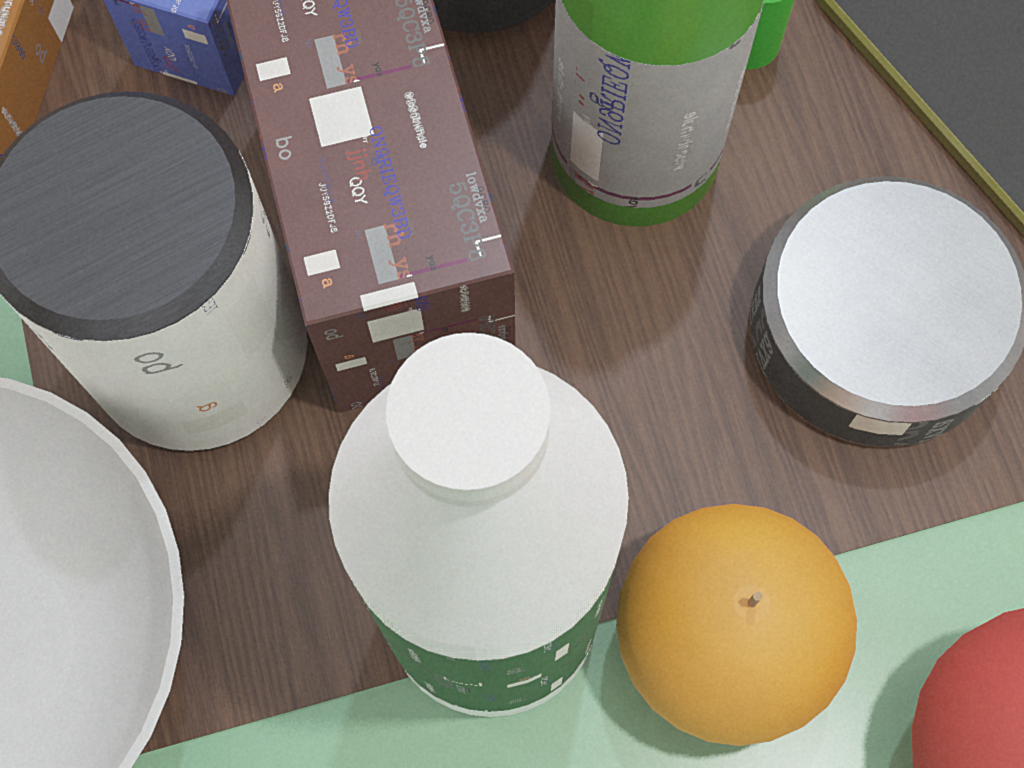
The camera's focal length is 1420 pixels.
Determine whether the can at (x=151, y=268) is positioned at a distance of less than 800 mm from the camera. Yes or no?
Yes

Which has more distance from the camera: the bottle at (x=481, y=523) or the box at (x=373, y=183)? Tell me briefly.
Probably the box.

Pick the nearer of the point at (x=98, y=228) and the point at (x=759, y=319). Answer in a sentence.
It looks like the point at (x=98, y=228) is nearer.

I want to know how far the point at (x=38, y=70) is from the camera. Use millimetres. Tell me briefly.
Estimated at 505 mm.

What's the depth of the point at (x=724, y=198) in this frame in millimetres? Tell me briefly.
Somewhere near 498 mm.

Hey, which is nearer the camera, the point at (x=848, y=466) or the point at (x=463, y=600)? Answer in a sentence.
It's the point at (x=463, y=600).

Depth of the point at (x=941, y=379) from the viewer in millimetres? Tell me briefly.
Roughly 438 mm from the viewpoint.

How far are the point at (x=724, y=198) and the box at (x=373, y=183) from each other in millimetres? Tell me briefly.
Around 144 mm, point to point.

